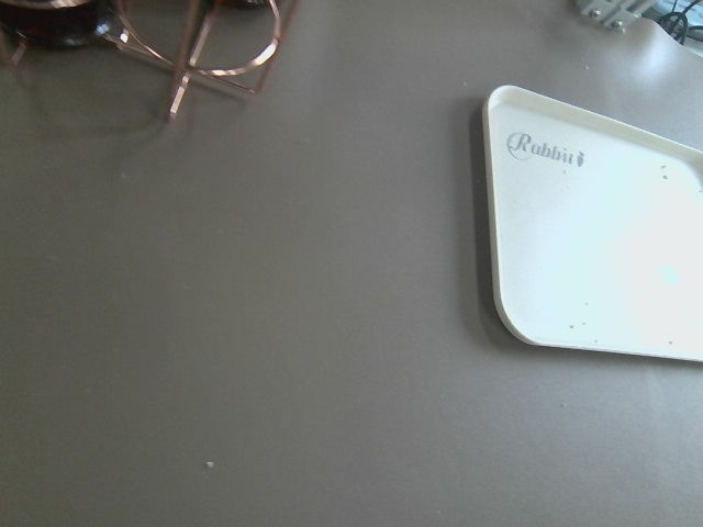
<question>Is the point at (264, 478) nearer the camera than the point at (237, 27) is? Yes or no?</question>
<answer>Yes</answer>
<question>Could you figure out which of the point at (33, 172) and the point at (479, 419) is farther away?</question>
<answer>The point at (479, 419)</answer>
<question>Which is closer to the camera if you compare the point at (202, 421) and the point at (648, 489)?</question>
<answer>The point at (202, 421)</answer>
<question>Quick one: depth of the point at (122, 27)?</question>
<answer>About 314 millimeters</answer>
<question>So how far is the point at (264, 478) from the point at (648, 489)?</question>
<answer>About 295 millimeters</answer>
